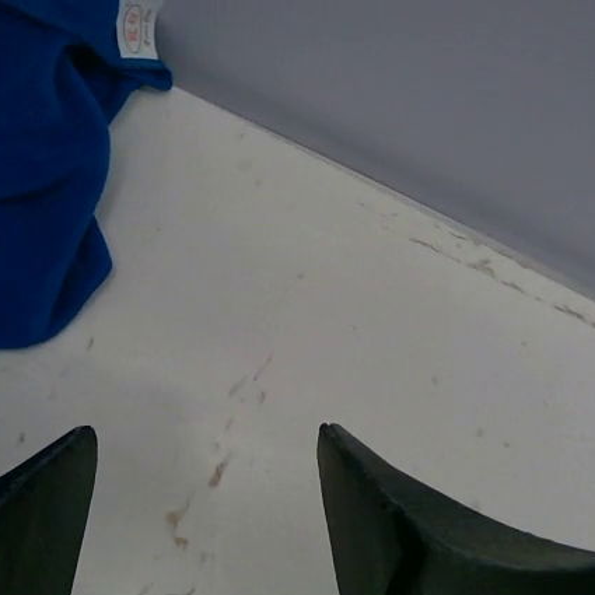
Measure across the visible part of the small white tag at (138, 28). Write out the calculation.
Actual size ≈ 2.1 cm
Endpoints: (116, 27), (154, 30)
Apparent size = √((154 − 116)² + (30 − 27)²) = 38 px
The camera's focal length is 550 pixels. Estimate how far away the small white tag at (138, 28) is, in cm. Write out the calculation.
Distance from the camera = focal length × actual size / apparent size = 550 × 2.1 / 38 = 30.4 cm
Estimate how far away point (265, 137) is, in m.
0.33
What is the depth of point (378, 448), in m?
0.33
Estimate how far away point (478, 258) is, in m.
0.35
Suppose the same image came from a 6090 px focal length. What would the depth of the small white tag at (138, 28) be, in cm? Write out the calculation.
Distance from the camera = focal length × actual size / apparent size = 6090 × 2.1 / 38 = 336.6 cm
